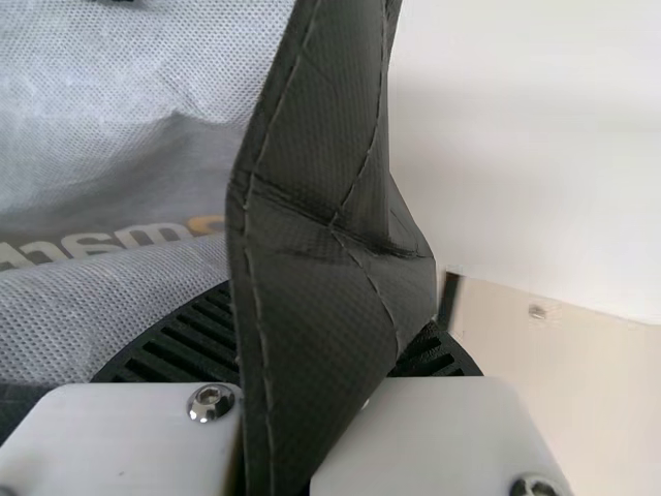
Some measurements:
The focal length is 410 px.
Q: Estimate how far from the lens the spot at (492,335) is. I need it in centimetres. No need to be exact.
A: 41 centimetres
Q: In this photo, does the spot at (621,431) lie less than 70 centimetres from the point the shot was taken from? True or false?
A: true
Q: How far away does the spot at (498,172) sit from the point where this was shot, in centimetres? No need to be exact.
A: 31 centimetres
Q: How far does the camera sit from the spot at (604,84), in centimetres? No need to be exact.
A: 24 centimetres
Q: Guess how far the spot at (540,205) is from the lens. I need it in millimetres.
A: 327 millimetres
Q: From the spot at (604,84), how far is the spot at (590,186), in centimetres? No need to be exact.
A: 8 centimetres
